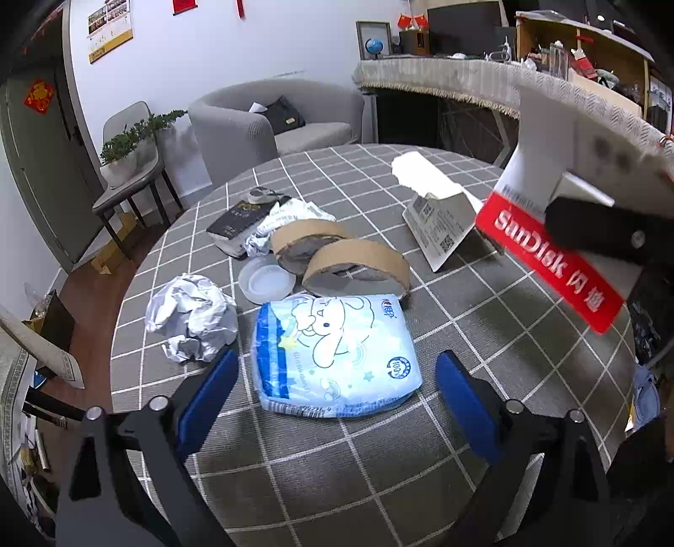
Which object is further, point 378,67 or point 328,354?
point 378,67

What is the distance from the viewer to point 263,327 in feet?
0.40

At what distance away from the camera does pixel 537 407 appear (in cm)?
9.3

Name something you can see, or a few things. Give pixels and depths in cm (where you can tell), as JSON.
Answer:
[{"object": "black booklet", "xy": [239, 222], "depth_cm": 20.1}, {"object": "cloth-covered counter", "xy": [483, 75]}, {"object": "light blue tissue pack", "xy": [335, 354], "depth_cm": 11.5}, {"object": "potted plant", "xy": [125, 168], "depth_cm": 88.4}, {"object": "grey armchair", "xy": [235, 132], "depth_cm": 72.0}, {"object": "plastic lid", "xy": [265, 283], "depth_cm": 17.5}]

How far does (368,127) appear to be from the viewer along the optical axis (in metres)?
1.40

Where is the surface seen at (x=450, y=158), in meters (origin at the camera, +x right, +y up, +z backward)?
(0.162, 0.169, -0.310)

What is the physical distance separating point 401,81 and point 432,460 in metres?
1.41

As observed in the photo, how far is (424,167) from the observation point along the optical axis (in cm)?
15.3

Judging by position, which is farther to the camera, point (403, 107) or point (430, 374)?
point (403, 107)

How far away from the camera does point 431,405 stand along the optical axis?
0.358 ft

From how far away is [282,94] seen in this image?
3.654 feet

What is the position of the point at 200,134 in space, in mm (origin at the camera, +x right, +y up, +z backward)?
(-575, 617, -868)

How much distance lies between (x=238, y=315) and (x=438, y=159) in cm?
31.6

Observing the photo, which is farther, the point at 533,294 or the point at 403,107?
the point at 403,107

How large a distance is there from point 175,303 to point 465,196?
0.17m

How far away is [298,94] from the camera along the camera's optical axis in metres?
1.10

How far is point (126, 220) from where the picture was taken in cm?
125.4

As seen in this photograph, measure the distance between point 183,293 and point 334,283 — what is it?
0.315 feet
